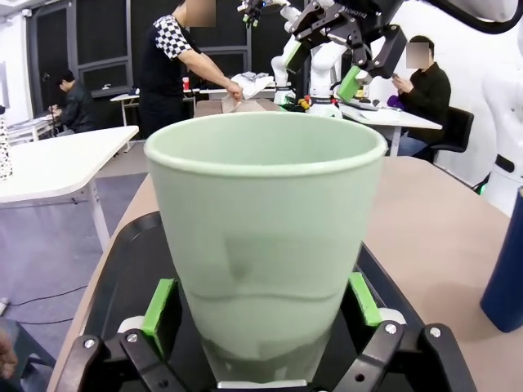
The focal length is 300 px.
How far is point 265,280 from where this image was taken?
0.257 feet

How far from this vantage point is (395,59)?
26.0cm

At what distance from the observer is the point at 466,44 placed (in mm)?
2262

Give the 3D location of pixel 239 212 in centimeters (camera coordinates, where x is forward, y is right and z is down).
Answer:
(6.8, -0.5, 0.2)

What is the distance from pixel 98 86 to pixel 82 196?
225.1cm

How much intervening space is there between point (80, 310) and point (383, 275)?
0.904 ft

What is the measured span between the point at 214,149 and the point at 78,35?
15.975 feet

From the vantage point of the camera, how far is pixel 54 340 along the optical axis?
1.037m

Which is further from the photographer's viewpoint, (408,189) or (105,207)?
(105,207)

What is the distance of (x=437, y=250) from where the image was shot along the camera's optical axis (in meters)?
0.304

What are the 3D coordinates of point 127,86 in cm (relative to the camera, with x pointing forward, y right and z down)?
(385.6, -196.8, -170.3)

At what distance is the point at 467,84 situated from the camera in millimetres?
2415

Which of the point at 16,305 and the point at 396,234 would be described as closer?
the point at 396,234

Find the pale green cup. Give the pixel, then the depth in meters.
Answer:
[262, 212], 0.068 meters

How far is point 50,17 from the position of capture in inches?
121.33

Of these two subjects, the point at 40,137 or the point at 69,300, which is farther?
the point at 40,137

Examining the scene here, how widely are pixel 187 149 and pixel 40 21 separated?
5.343 metres

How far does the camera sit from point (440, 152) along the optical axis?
3.081 meters
